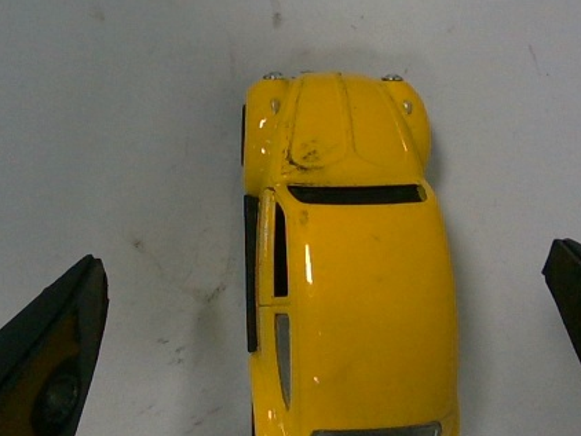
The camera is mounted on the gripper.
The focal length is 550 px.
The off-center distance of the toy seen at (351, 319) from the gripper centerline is one centimetre to the right.
